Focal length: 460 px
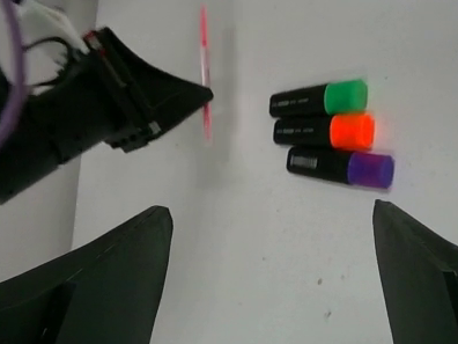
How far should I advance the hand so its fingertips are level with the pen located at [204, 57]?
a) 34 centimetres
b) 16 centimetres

a)

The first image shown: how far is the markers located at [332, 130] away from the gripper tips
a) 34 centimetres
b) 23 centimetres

b)

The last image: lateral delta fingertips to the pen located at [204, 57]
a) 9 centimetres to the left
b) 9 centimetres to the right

a)

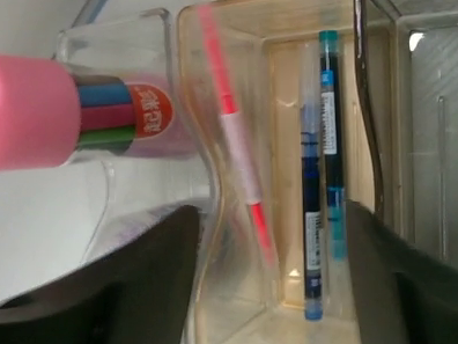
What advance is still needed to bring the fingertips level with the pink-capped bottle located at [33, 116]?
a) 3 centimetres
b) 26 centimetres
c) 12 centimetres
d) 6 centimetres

a)

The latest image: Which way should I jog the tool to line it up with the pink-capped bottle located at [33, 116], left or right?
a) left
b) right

a)

